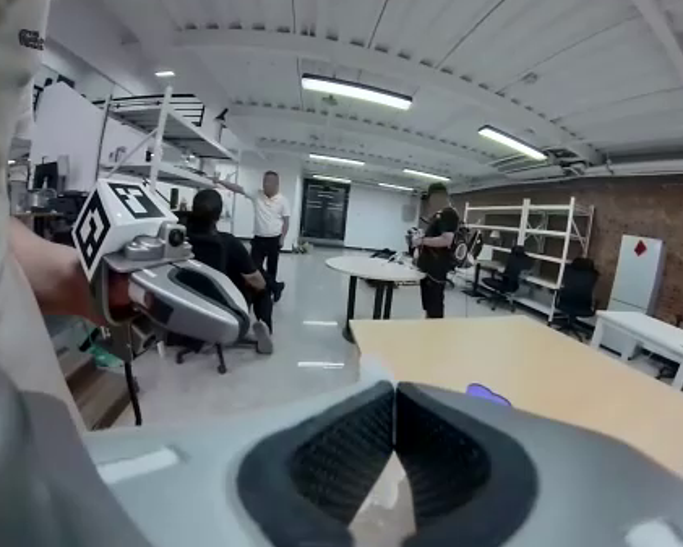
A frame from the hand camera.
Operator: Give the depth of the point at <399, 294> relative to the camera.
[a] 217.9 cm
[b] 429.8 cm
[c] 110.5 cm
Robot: [b]
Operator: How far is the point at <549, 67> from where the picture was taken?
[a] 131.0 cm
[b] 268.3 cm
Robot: [a]
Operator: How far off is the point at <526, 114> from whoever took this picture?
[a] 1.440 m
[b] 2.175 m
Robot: [b]
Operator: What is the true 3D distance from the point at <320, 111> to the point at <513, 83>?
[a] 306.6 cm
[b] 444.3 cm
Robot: [a]
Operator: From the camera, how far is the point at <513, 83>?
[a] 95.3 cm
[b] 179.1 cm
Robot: [b]
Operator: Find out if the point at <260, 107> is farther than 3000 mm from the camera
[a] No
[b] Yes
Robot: [b]
